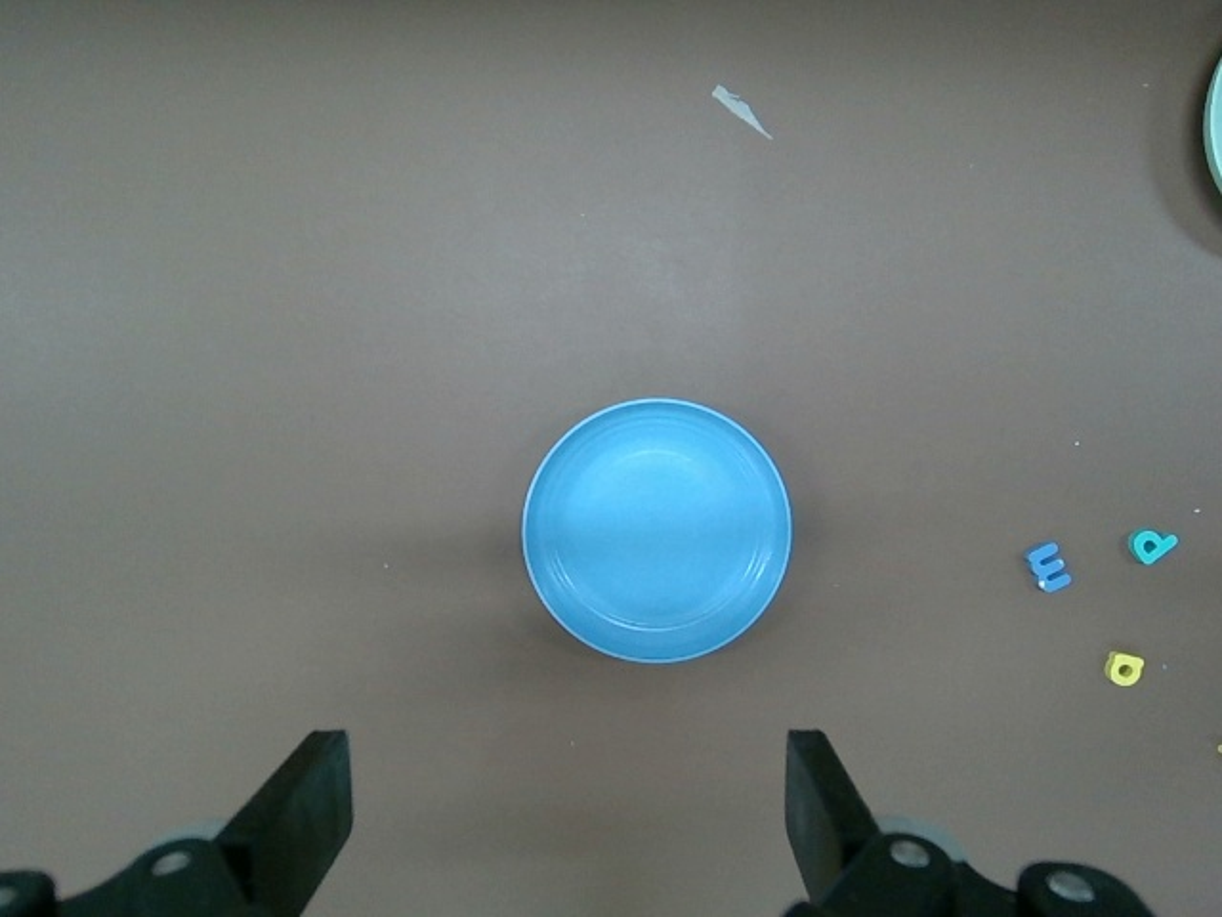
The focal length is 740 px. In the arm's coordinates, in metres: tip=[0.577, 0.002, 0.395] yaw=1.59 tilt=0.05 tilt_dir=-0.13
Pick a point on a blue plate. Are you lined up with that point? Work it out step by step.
Blue plate: pixel (655, 516)
Where the gripper would land: (607, 475)
Error right in the picture ~ 0.036 m
Error up in the picture ~ -0.032 m
Picture right, in the arm's axes = (cos(yaw), sin(yaw)) = (cos(1.59), sin(1.59)) = (-0.019, 1.000)
Picture up, in the arm's axes = (-sin(yaw), cos(yaw)) = (-1.000, -0.019)
Move = error right * picture right + error up * picture up = 0.036 * (-0.019, 1.000) + (-0.032) * (-1.000, -0.019) = (0.031, 0.037) m
New position = tip + move = (0.577, 0.002) + (0.031, 0.037) = (0.608, 0.039) m
Length of the move = sqrt(0.031**2 + 0.037**2) = 0.048 m
Lined up (within 0.02 m)? 0.048 >= 0.02, so no
